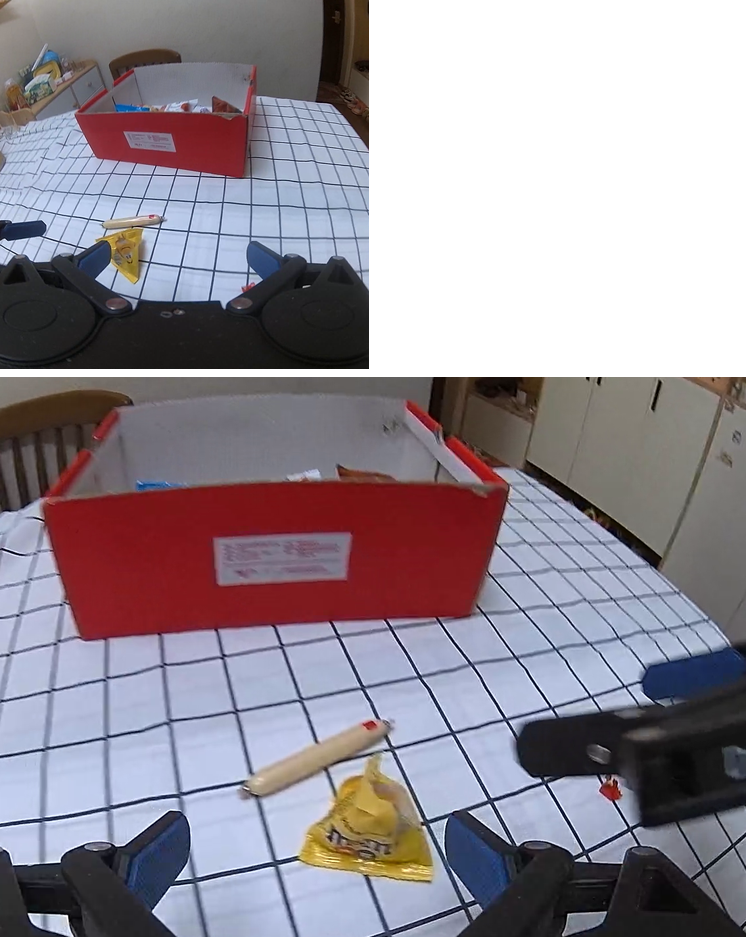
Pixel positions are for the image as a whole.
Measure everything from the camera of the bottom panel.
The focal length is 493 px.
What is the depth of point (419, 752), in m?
0.267
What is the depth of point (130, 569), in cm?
27.6
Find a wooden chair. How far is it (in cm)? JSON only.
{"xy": [35, 440], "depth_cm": 85.7}
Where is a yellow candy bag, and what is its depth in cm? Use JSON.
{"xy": [368, 834], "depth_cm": 19.7}
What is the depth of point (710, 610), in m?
1.514
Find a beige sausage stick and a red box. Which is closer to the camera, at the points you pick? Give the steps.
Beige sausage stick: pixel (317, 765), depth ≈ 25.2 cm
Red box: pixel (271, 562), depth ≈ 29.0 cm
Depths: 25.2 < 29.0
Closer to the camera: beige sausage stick
